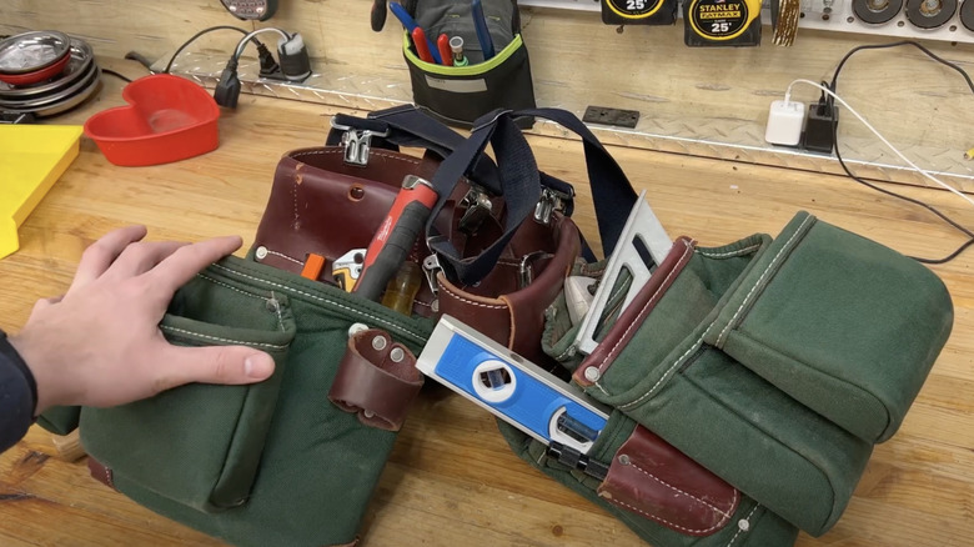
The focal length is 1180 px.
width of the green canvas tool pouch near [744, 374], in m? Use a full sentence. To fit around the green canvas tool pouch near [744, 374], the fingers should spread 0.25 m.
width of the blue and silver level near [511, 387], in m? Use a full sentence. To fit around the blue and silver level near [511, 387], the fingers should spread 0.04 m.
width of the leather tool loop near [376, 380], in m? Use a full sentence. To fit around the leather tool loop near [376, 380], the fingers should spread 0.07 m.
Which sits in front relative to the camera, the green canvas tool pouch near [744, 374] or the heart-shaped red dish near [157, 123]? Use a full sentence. From the camera's viewpoint, the closer of the green canvas tool pouch near [744, 374] and the heart-shaped red dish near [157, 123] is the green canvas tool pouch.
